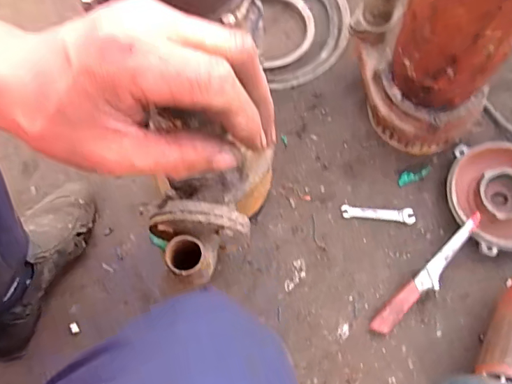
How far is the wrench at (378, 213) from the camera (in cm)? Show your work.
Edge pixels: (340, 212), (415, 217)
Real span parallel to the image plane ≈ 12.6 cm
Apparent span = √((415 - 340)² + (217 - 212)²) = 75 px
Focal length ≈ 440 px
Depth = focal length · real span / apparent span = 440 · 12.6 / 75 = 73.9 cm
